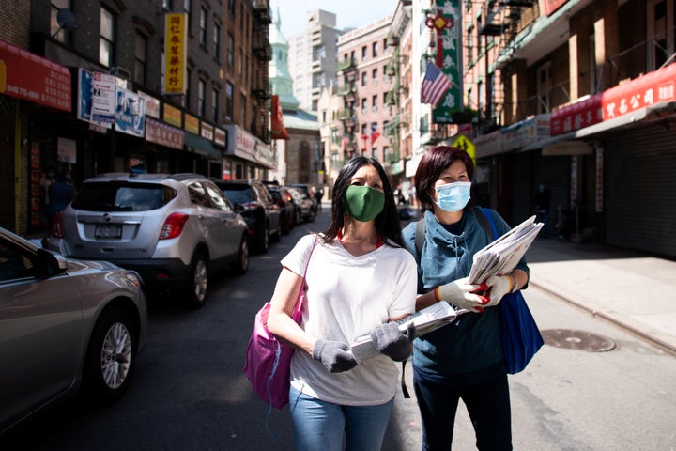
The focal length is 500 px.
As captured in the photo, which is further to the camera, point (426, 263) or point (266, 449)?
point (266, 449)

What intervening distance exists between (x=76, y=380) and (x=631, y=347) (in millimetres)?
5824

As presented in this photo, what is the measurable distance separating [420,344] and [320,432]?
75 cm

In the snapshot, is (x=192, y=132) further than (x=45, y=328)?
Yes

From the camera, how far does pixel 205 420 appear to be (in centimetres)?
377

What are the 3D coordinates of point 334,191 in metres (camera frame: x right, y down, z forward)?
(-0.01, -0.15, 2.25)

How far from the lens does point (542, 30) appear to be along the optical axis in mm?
16906

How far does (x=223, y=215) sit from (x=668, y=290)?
7802 millimetres

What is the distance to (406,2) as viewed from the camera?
5009 centimetres

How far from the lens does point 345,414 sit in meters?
2.07

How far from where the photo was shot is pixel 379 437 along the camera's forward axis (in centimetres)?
211

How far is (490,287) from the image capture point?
2.26 meters

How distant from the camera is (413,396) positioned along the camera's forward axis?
4.41m

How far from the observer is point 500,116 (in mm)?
23266

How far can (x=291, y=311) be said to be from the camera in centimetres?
212

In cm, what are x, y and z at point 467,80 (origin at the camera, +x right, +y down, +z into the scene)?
(762, -856, 2952)

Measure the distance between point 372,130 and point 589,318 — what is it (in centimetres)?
6584

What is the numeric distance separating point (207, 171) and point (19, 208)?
56.9 ft

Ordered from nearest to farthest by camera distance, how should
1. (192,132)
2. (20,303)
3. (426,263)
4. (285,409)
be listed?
(426,263) → (20,303) → (285,409) → (192,132)

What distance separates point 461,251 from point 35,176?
42.7ft

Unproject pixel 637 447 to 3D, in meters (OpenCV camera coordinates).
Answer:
(2.07, 1.54, 3.47)

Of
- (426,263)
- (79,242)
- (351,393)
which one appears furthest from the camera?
(79,242)

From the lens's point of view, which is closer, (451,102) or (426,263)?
(426,263)
